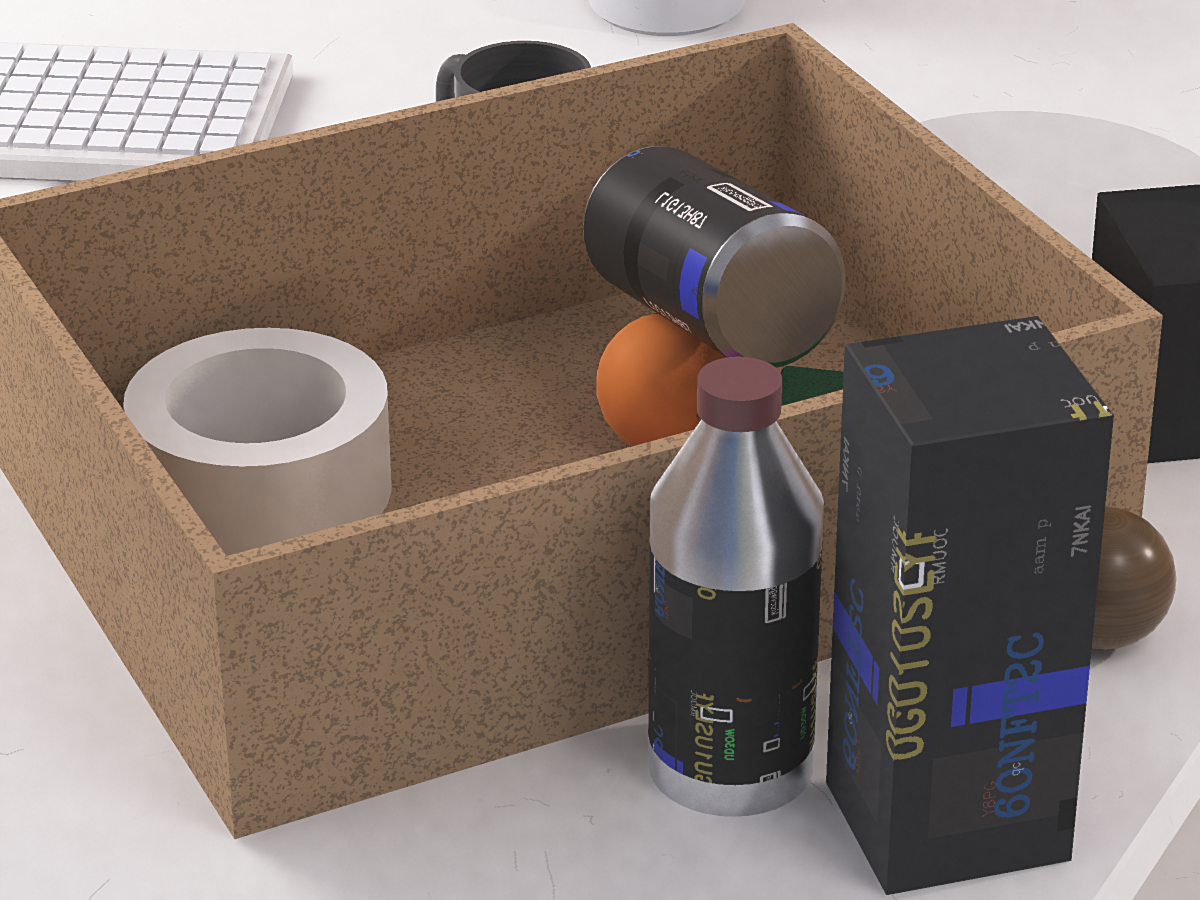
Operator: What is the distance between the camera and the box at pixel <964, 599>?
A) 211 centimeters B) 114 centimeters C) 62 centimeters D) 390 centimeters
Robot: B)
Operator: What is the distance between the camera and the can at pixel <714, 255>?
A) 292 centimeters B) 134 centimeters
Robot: B)
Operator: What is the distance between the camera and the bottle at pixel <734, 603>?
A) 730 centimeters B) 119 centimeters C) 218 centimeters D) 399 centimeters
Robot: B)
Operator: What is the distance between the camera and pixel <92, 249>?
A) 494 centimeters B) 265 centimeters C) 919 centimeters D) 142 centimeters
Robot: D)
